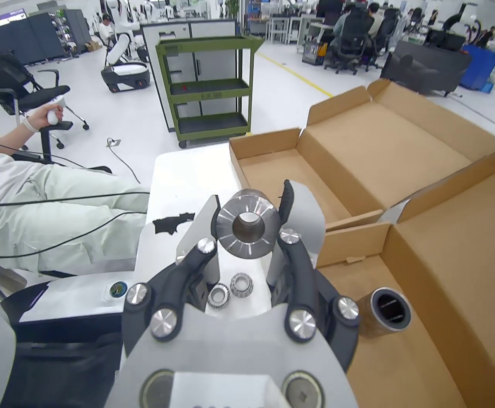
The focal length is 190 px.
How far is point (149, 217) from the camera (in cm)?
41.5
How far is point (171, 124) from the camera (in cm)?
180.6
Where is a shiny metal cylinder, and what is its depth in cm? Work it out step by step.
Pixel: (384, 309)
Edge pixels: (377, 288), (388, 333)
Size in pixels = sqrt((388 - 377)^2 + (333 - 288)^2) = 46 px
Real size ≈ 5.0 cm
Distance from the camera = focal length * real size / size in pixels = 190 * 5.0 / 46 = 20.7 cm
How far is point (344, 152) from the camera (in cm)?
41.5
